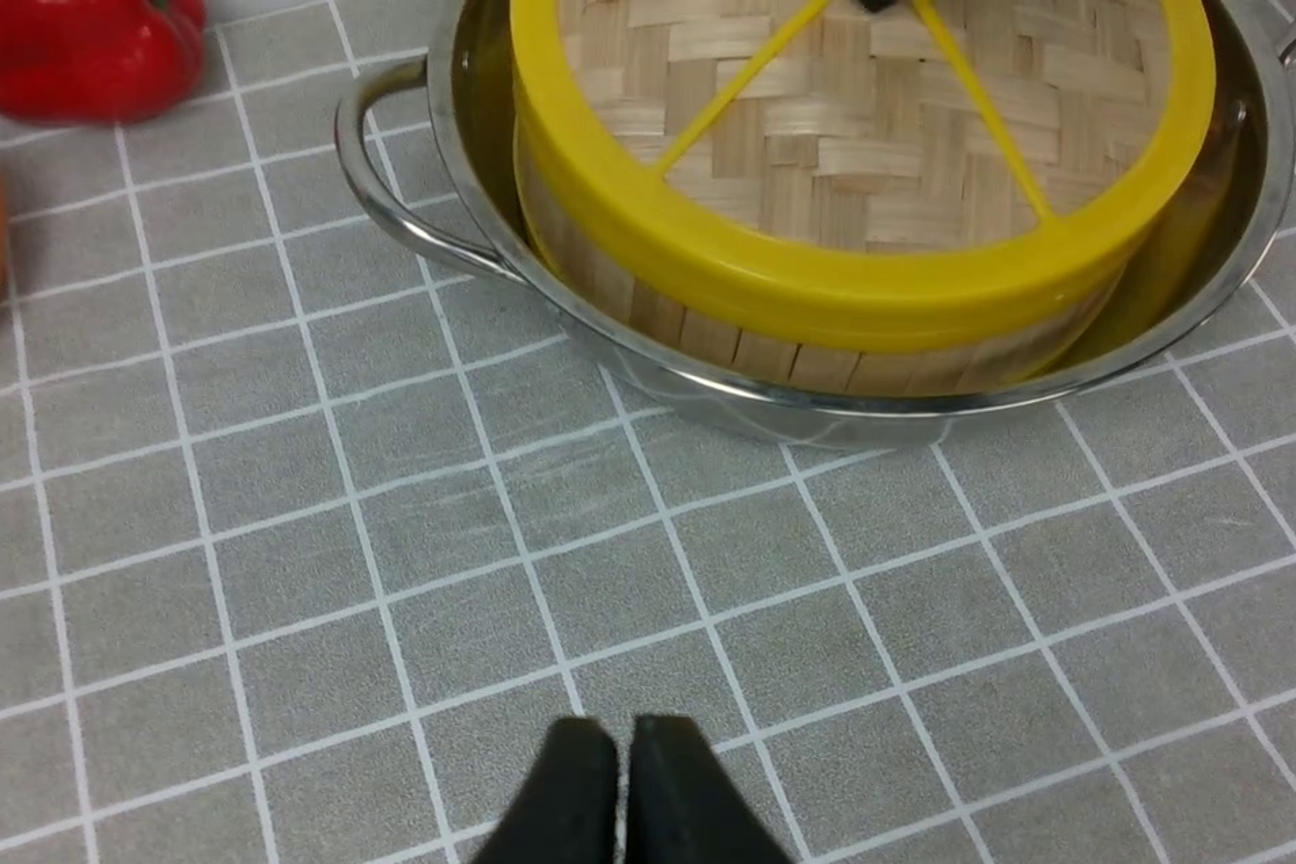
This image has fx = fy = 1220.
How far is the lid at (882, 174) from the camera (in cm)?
36.0
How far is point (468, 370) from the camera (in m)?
0.42
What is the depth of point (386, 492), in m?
0.40
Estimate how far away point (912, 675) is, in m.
0.38
